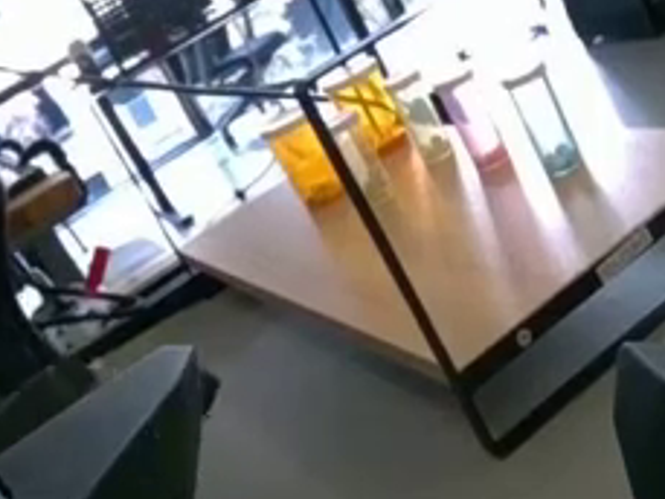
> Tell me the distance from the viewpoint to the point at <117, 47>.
3.453 meters
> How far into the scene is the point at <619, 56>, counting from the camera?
3.353 meters
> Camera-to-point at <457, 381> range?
0.401 meters
